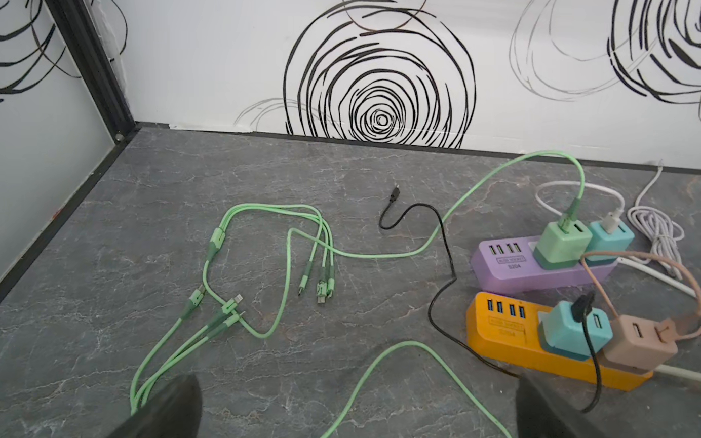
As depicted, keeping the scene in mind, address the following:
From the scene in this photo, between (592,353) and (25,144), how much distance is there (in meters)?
0.646

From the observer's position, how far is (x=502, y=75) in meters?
0.511

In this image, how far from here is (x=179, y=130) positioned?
0.547 metres

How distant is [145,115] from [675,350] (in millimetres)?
740

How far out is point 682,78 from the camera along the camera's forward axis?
49.1 cm

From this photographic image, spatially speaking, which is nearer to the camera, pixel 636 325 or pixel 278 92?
pixel 636 325

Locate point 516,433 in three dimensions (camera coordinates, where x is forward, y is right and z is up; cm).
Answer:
(30.1, 14.3, -17.1)

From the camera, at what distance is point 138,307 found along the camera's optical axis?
0.353m

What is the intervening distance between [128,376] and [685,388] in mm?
522

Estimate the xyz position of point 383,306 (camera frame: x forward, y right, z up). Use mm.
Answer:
(370, 36, -87)

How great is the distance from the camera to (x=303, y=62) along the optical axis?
1.689 ft

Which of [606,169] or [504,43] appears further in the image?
[606,169]

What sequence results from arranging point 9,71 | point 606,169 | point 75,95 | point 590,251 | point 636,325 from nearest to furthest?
point 636,325
point 590,251
point 9,71
point 75,95
point 606,169

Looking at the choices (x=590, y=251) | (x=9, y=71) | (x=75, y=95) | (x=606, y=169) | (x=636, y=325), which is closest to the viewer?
(x=636, y=325)

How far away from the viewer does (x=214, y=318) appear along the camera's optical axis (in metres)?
0.339

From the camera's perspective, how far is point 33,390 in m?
0.301

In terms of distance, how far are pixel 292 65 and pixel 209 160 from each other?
0.186 meters

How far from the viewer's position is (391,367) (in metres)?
0.330

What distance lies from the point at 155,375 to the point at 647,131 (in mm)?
760

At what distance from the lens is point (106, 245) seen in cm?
39.6

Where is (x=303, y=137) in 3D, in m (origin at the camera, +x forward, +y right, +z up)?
(0.591, -0.083, 0.135)

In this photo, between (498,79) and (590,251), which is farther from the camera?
(498,79)

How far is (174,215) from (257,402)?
0.241 metres
